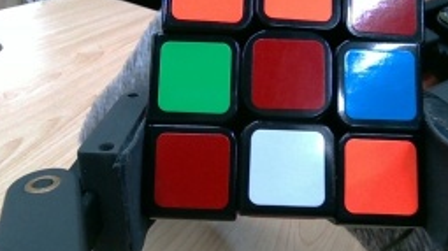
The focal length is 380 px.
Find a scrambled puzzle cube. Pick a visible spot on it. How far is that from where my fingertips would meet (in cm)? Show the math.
Where the fingertips would meet: at (269, 127), depth ≈ 11.2 cm
Scrambled puzzle cube: at (283, 129), depth ≈ 8.5 cm
Forward = object depth - fingertip depth = 8.5 - 11.2 = -2.7 cm
Right of the fingertips ≈ 0.0 cm
Down from the fingertips ≈ -0.1 cm
Straight-line distance = sqrt(forward^2 + right^2 + down^2) = sqrt((-2.7)^2 + 0.0^2 + (-0.1)^2) = 2.7 cm
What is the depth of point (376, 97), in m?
0.085
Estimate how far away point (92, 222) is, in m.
0.072
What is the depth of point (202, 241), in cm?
23.5
